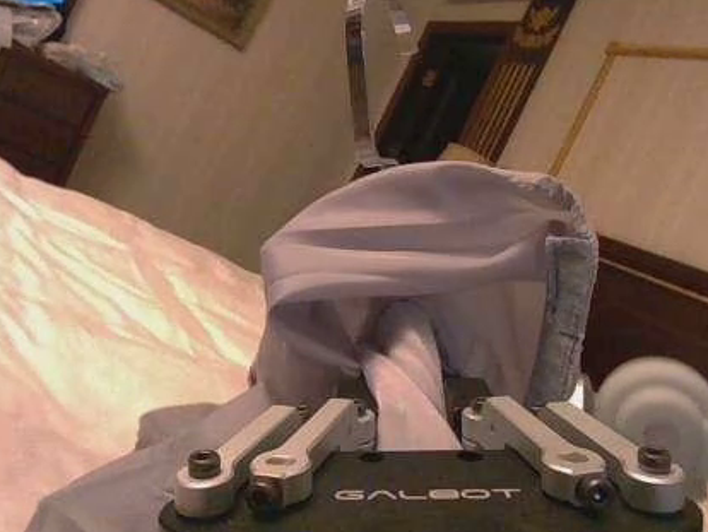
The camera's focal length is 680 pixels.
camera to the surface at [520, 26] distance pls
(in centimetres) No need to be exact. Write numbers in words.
three hundred thirty-four centimetres
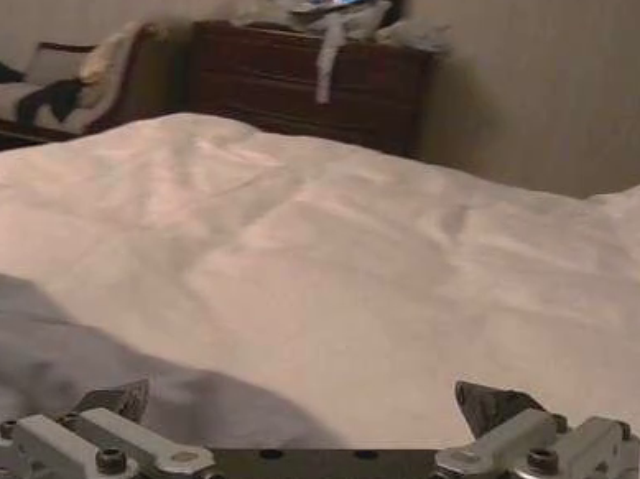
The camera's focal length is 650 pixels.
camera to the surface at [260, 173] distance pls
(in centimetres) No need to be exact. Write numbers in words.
one hundred seventeen centimetres
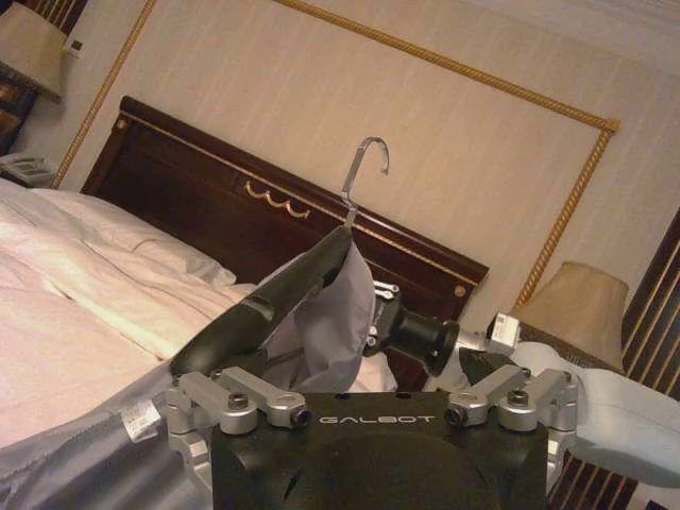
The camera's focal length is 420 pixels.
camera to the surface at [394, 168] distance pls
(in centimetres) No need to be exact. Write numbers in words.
one hundred ninety-seven centimetres
